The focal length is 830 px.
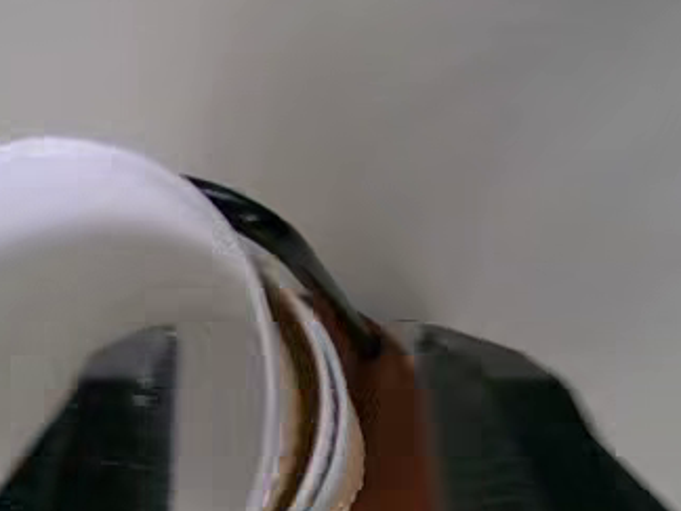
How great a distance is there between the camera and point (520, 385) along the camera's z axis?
8.1 centimetres

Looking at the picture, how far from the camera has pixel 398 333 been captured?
24.3 centimetres

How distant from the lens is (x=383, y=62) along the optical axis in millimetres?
273

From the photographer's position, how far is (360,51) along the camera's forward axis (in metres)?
0.275
